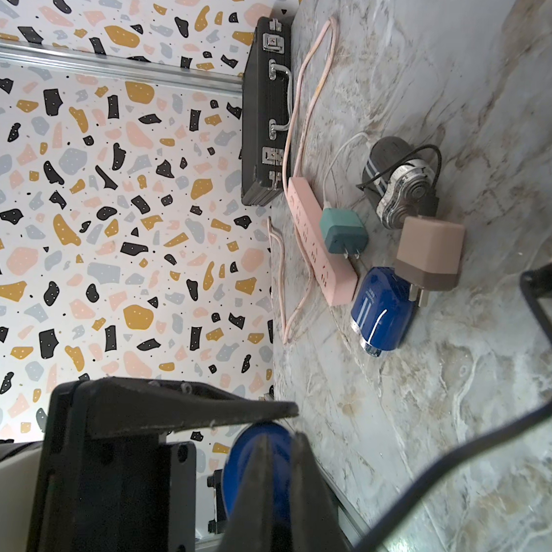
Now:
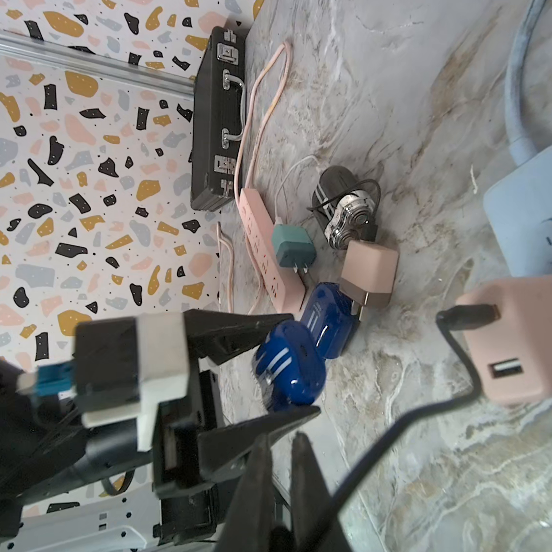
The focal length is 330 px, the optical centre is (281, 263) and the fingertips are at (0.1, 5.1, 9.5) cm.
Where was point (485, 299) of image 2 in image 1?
out of view
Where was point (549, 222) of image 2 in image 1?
out of view
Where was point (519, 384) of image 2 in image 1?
out of view
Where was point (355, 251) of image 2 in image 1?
[413, 228]
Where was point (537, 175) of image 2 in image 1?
out of view
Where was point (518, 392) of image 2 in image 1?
out of view
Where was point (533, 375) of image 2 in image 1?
out of view
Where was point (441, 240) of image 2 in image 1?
[520, 206]
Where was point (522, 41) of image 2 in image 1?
out of view
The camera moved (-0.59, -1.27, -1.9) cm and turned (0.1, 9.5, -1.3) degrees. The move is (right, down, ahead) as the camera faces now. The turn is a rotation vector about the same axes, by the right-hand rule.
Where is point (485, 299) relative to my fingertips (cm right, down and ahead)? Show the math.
In image 1: out of view, so can't triangulate
Depth by eye ≈ 12.4 cm
Right of the camera ≈ 7.7 cm
Down from the camera ≈ 1.2 cm
From the fingertips = (right, down, depth) - fingertips = (7.7, 1.2, 12.4) - (0.1, 5.1, 9.5) = (7.6, -3.9, 2.9) cm
Between the fingers? no
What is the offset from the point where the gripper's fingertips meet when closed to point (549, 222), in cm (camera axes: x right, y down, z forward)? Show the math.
In image 1: out of view, so can't triangulate
Depth by eye ≈ 14.5 cm
Right of the camera = (x - centre x) · depth / focal length = (549 - 281) · 14.5 / 330 = 11.8 cm
Down from the camera = (y - centre y) · depth / focal length = (222 - 263) · 14.5 / 330 = -1.8 cm
From the fingertips = (right, down, depth) - fingertips = (11.8, -1.8, 14.5) - (0.1, 5.1, 9.5) = (11.7, -6.9, 5.0) cm
Between the fingers? no
